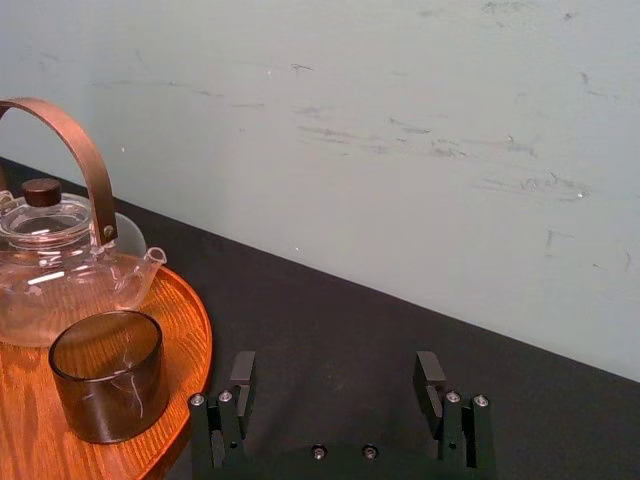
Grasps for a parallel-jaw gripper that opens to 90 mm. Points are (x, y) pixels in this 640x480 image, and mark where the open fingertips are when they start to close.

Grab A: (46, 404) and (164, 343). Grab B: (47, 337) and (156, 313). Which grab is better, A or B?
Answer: A

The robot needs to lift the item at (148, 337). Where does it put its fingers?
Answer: [[36, 396], [180, 354]]

